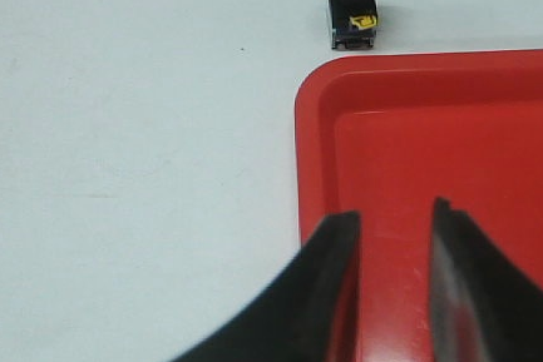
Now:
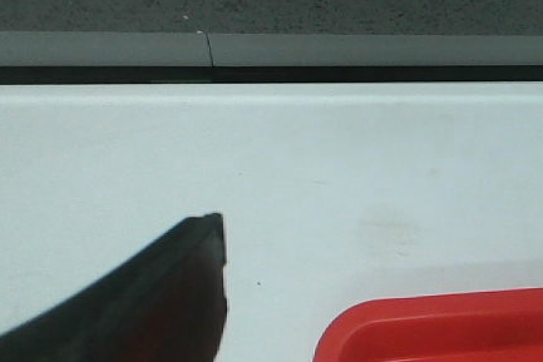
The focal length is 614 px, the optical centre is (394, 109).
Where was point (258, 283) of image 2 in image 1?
[243, 49]
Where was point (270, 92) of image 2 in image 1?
out of view
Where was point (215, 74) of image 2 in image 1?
out of view
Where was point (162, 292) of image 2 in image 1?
on the gripper
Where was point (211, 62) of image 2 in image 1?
out of view
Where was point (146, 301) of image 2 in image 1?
on the gripper
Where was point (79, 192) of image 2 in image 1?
out of view
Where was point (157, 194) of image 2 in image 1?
out of view
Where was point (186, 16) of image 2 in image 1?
out of view
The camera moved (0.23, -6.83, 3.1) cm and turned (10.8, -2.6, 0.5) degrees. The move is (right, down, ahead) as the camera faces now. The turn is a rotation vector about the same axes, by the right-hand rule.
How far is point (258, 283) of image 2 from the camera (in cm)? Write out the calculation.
Same point in image 1: (243, 49)
Lens distortion: small
With the camera's turn undone = (243, 49) rotated by (-10.8, 2.6, -0.5) degrees = (272, 166)
Parallax in y = 166 − 283 = -117 px
Pixels from centre = 166 − 109 = 57 px
Depth = (focal length × move down − pixels from centre × move ahead) / parallax = (614 × (-6.83) − 57 × 3.1) / (-117) = (-4193.62 − 176.7) / (-117) = -4370.32 / (-117) = 37.4 cm
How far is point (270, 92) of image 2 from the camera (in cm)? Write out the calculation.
Same point in image 1: out of view, so can't triangulate
Estimated depth ≈ 47.4 cm
